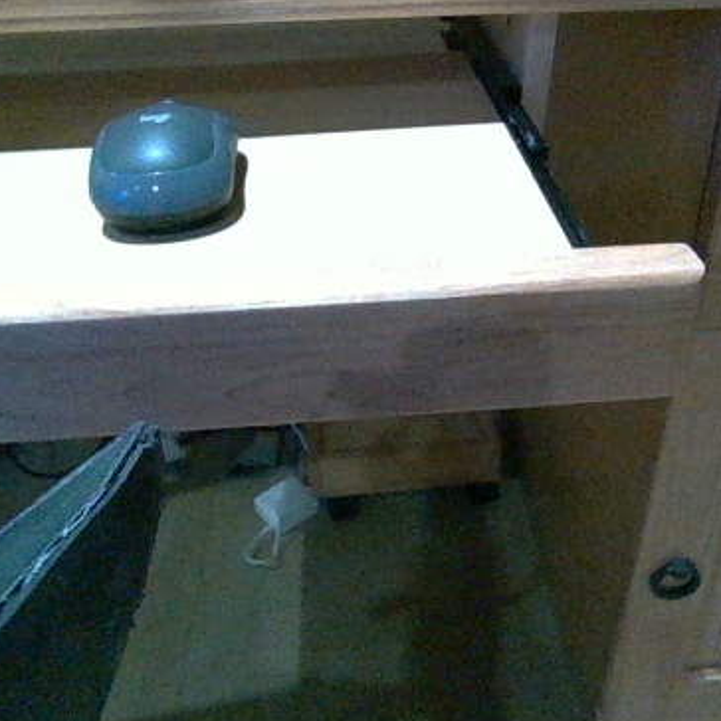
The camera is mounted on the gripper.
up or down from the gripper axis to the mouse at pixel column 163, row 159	down
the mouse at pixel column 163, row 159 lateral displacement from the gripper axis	left 10.4 cm
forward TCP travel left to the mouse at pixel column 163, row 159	20.9 cm
